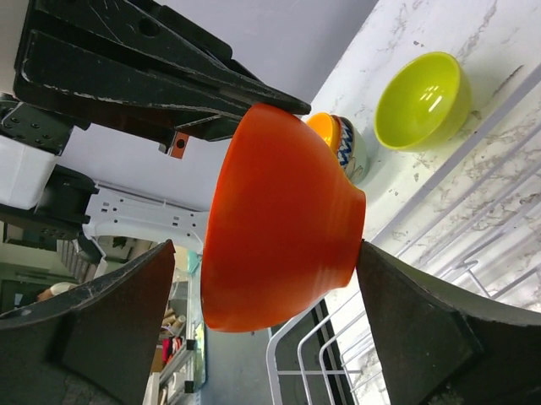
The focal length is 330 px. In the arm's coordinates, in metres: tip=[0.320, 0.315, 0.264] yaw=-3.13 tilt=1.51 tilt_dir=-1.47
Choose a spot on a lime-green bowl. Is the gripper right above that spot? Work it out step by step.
Lime-green bowl: pixel (425, 103)
Going straight down, the gripper lands at: (536, 321)
Error right in the image ≈ -0.003 m
Error up in the image ≈ 0.255 m
Image right, in the arm's axes = (cos(yaw), sin(yaw)) = (cos(-3.13), sin(-3.13)) = (-1.000, -0.012)
Image up, in the arm's axes = (-sin(yaw), cos(yaw)) = (0.012, -1.000)
Move = error right * image right + error up * image up = -0.003 * (-1.000, -0.012) + 0.255 * (0.012, -1.000) = (0.006, -0.255) m
Target = tip + move = (0.320, 0.315) + (0.006, -0.255) = (0.326, 0.060) m
Length of the move = sqrt(0.006^2 + (-0.255)^2) = 0.255 m
Lined up (within 0.02 m)? 0.255 >= 0.02, so no
